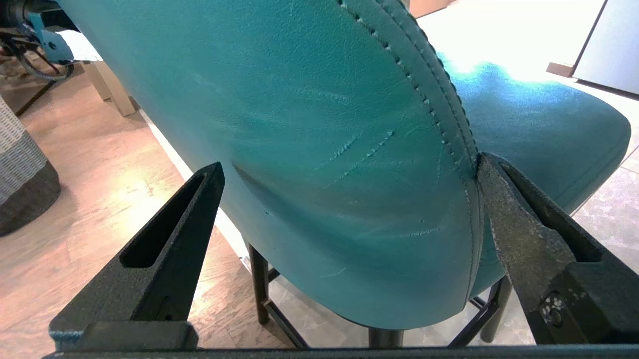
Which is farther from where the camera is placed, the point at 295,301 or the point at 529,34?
the point at 529,34

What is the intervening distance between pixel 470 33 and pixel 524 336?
1.64 m

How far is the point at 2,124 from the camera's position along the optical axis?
0.93 meters

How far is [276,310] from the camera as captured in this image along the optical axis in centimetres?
72.7

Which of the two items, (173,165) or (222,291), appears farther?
(173,165)

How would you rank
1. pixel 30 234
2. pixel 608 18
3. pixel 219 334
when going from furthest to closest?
pixel 608 18 > pixel 30 234 > pixel 219 334

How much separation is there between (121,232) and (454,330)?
1.02 meters

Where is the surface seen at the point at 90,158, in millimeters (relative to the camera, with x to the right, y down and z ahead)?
(-995, -98, 1371)

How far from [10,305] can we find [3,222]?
29.6cm

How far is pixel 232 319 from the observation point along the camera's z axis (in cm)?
78.9

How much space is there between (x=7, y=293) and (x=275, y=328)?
84.4cm

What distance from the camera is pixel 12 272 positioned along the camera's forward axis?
3.261 ft

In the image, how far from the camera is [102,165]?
1316mm

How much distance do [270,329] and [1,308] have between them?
0.81 metres

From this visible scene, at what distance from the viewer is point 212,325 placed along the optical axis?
78.4 cm

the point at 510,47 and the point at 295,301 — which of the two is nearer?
the point at 295,301

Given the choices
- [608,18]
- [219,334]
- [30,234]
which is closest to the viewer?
[219,334]

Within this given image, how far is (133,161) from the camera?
4.256 feet

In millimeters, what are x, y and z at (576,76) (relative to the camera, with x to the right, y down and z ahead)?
(1099, -450, 1357)

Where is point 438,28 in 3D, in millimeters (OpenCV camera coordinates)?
(700, -910, 1890)

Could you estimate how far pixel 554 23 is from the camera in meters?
1.65

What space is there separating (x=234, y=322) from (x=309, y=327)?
0.19 m

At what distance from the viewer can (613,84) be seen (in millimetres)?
1268
